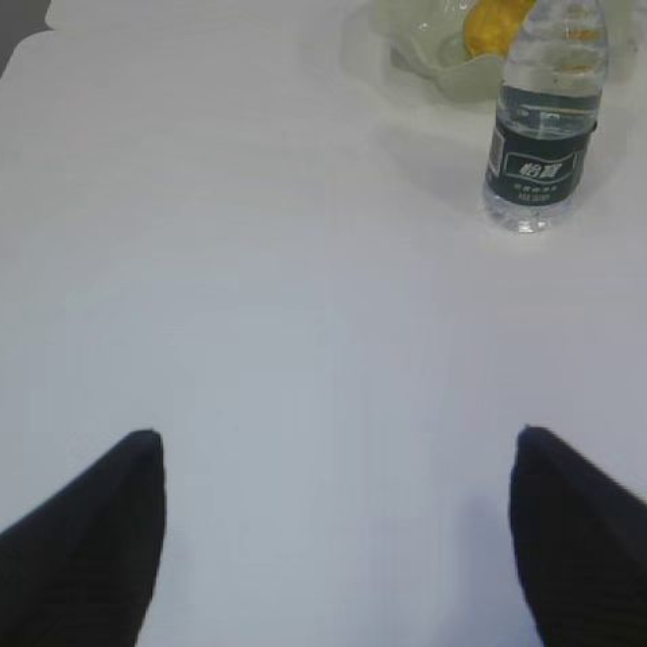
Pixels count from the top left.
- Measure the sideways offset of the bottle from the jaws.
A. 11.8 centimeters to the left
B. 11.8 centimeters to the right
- B
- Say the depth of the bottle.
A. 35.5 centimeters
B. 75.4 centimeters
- A
